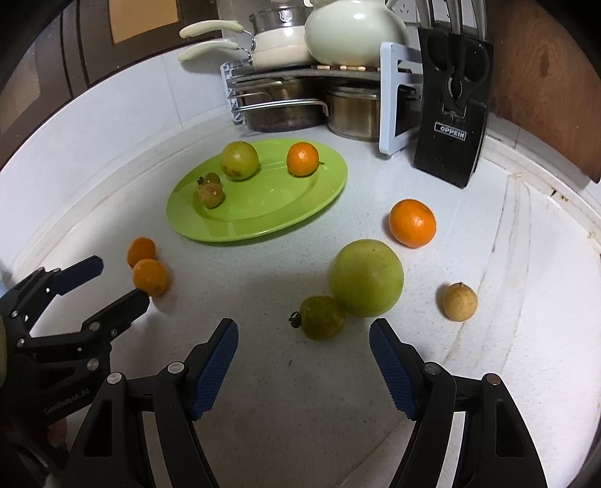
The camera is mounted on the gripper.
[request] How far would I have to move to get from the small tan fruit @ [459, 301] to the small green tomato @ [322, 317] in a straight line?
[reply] Measured in 3D, the distance from the small tan fruit @ [459, 301] to the small green tomato @ [322, 317] is 9 cm.
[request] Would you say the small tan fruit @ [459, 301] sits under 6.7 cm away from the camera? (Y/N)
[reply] N
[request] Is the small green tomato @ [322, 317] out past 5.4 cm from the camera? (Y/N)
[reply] Y
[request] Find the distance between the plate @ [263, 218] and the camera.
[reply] The photo places the plate @ [263, 218] at a depth of 21 cm.
